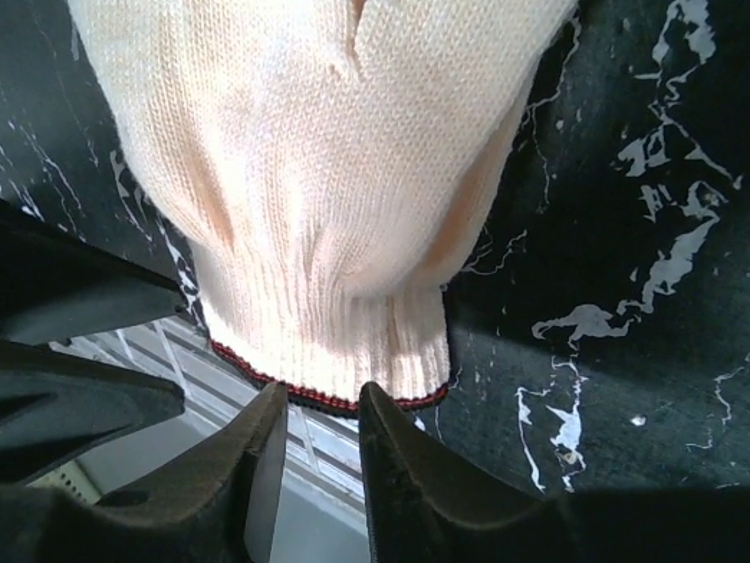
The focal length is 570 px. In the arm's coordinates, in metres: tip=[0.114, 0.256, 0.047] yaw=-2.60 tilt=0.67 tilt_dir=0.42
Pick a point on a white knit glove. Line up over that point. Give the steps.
White knit glove: pixel (318, 124)
Going straight down, the gripper lands at: (349, 369)
Error right in the picture ≈ -0.012 m
Error up in the picture ≈ 0.068 m
Picture right, in the arm's axes = (cos(yaw), sin(yaw)) = (cos(-2.60), sin(-2.60)) = (-0.857, -0.516)
Picture up, in the arm's axes = (-sin(yaw), cos(yaw)) = (0.516, -0.857)
Move = error right × picture right + error up × picture up = -0.012 × (-0.857, -0.516) + 0.068 × (0.516, -0.857) = (0.045, -0.052) m
Target = tip + move = (0.114, 0.256) + (0.045, -0.052) = (0.159, 0.204) m
Length of the move = √(0.045² + (-0.052)²) = 0.069 m
Already lined up (within 0.02 m)? 0.069 ≥ 0.02, so no
